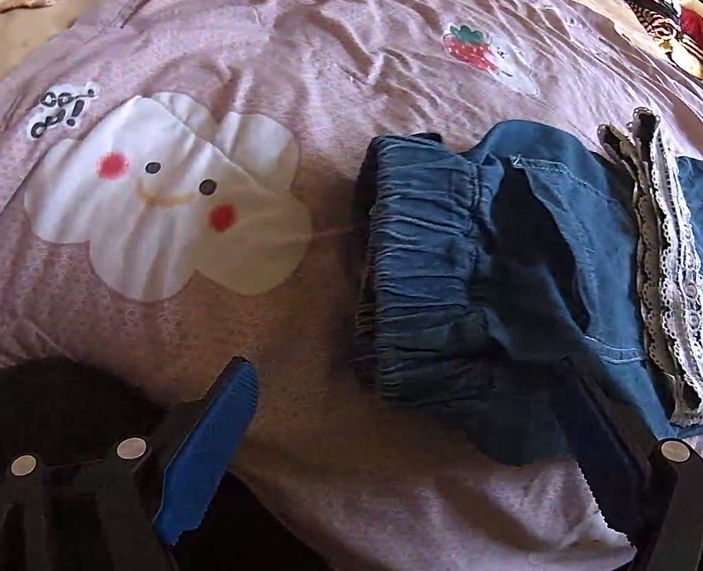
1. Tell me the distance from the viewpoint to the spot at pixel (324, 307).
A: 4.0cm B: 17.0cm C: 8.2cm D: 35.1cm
B
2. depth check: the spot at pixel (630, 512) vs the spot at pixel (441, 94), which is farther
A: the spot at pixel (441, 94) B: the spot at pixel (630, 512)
A
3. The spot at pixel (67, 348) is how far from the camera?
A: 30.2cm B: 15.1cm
B
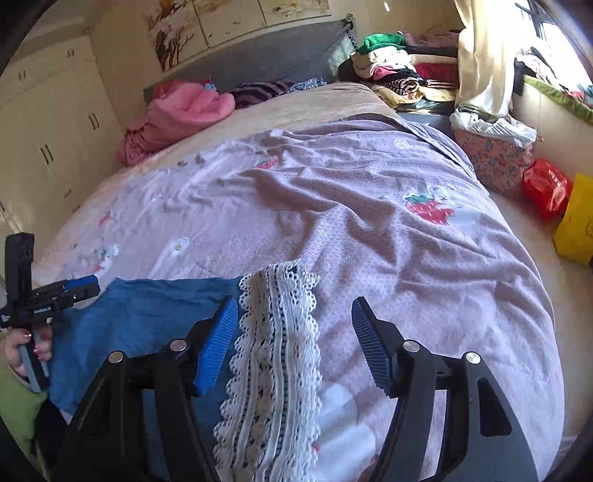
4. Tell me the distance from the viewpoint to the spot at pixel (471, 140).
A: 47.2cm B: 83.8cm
B
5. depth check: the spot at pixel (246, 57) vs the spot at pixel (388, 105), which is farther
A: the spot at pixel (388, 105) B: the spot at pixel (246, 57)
B
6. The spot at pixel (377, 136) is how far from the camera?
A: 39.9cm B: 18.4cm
A
